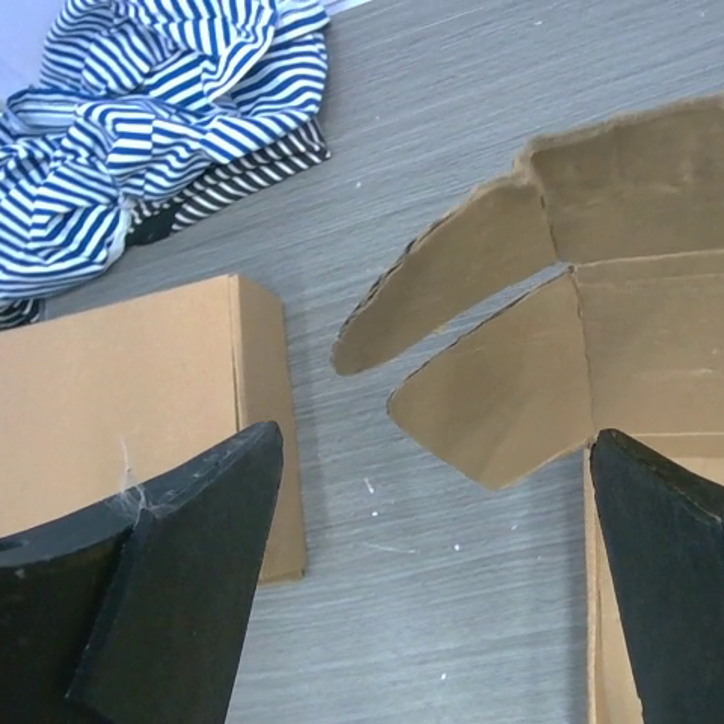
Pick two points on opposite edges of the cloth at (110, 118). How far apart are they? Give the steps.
Real span ≈ 14.6 cm
Edge pixels: (50, 35), (168, 199)
Apparent span = √((168 - 50)² + (199 - 35)²) = 202 px
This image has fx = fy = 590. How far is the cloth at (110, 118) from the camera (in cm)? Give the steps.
Depth = focal length × real span / apparent span = 590 × 14.6 / 202 = 42.6 cm
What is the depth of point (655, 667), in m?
0.106
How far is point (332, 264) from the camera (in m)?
0.416
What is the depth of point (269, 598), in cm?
37.4
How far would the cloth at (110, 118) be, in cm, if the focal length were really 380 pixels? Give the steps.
Depth = focal length × real span / apparent span = 380 × 14.6 / 202 = 27.5 cm
